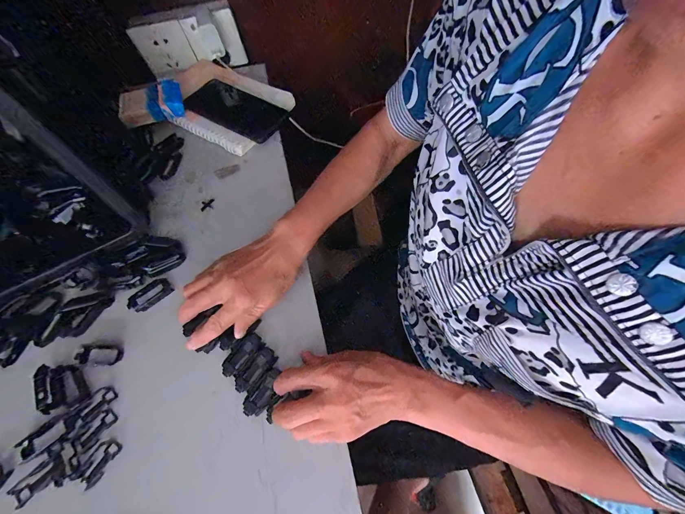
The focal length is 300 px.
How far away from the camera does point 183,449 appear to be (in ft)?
0.979

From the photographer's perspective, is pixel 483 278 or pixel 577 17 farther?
pixel 483 278

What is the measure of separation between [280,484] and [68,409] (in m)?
0.234

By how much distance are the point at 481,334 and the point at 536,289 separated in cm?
5.7

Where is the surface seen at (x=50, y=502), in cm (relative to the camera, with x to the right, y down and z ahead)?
(-27.0, 22.7, 27.5)

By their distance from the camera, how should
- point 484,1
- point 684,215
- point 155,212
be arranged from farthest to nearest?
point 155,212 > point 484,1 > point 684,215

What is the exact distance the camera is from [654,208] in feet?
0.450

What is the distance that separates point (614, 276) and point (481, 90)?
0.131 metres

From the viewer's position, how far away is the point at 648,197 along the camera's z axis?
138 millimetres

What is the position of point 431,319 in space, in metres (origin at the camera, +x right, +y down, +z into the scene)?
(0.110, 0.076, 0.367)

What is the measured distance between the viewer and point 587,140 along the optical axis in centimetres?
15.4

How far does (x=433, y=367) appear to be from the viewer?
0.385 metres

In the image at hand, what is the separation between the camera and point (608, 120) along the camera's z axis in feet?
0.473

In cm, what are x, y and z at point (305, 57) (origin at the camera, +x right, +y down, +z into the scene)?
(-6.5, -35.4, 52.8)

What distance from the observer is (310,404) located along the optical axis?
253 millimetres

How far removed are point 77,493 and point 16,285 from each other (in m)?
0.243

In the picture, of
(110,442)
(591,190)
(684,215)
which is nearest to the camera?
(684,215)

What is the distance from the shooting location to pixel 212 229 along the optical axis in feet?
1.342

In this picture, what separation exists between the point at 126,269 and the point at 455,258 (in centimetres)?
38.2

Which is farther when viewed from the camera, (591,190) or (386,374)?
(386,374)

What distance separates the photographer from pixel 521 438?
0.855ft

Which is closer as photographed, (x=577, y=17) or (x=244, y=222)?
(x=577, y=17)

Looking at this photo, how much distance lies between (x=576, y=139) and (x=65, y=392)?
19.15 inches
